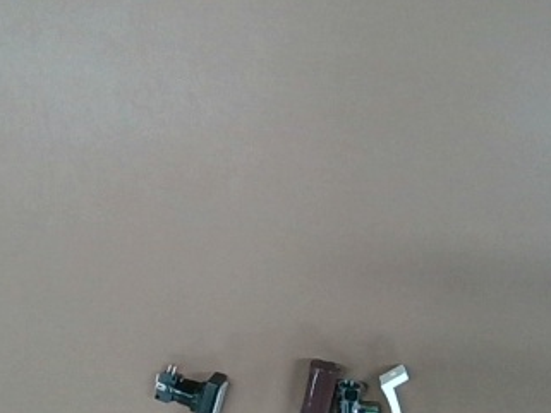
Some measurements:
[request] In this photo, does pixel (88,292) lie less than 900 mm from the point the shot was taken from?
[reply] yes
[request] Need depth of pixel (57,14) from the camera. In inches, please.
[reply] 23.6 in or so.
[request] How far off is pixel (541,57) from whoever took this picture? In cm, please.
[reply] I'd estimate 60.4 cm.
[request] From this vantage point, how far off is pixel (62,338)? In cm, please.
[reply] Pixel (62,338) sits about 62.2 cm away.
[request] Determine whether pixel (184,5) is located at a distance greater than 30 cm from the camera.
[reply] yes
